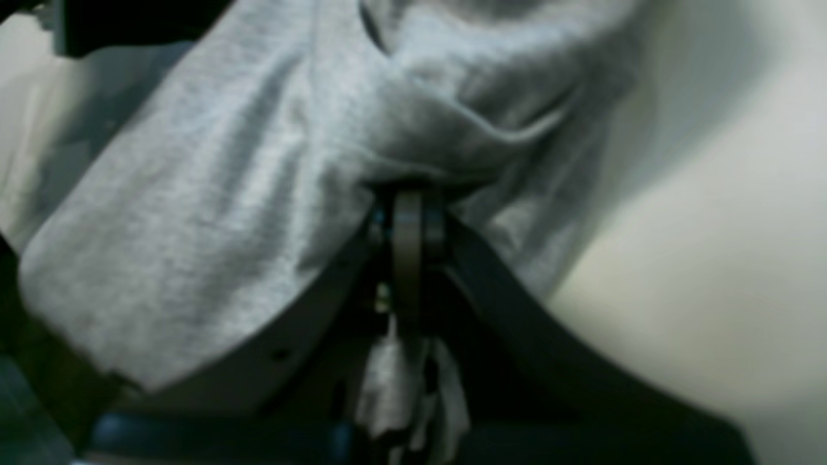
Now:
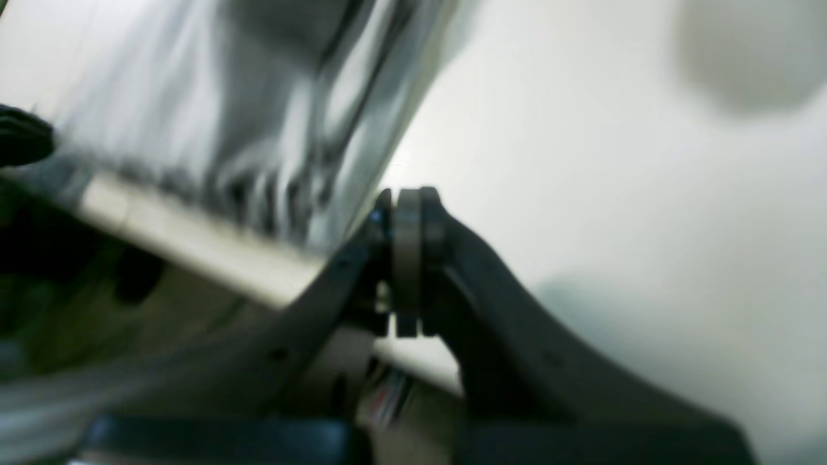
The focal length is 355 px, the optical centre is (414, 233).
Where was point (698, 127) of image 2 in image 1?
out of view
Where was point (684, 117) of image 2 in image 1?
out of view
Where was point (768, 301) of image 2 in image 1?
out of view
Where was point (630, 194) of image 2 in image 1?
out of view
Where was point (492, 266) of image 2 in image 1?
on the gripper
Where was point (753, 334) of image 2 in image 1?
out of view
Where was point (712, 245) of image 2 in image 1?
out of view
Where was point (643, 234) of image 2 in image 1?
out of view
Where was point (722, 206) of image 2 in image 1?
out of view
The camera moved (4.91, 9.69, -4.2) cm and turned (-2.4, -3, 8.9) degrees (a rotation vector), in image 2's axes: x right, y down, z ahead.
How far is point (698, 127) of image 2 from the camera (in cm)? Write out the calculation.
Same point in image 1: out of view, so can't triangulate
Depth ≈ 14.2 cm
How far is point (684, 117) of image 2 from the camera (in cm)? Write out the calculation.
Same point in image 1: out of view, so can't triangulate
Depth ≈ 14.3 cm
